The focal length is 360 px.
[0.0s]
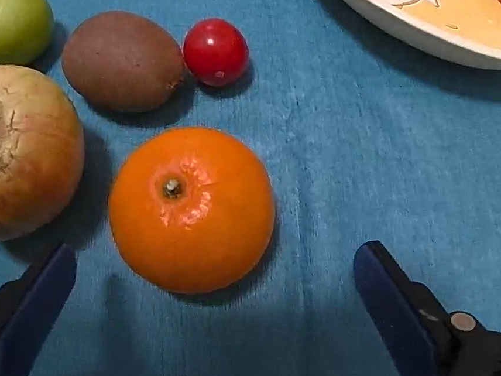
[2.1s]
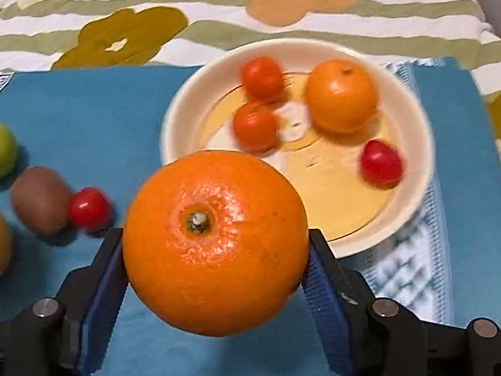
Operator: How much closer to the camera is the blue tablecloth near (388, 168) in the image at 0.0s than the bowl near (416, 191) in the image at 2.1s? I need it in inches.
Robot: 2.6 in
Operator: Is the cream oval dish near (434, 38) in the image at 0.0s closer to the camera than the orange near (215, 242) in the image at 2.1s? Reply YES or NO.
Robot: NO
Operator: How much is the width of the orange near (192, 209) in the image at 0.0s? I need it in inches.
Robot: 2.1 in
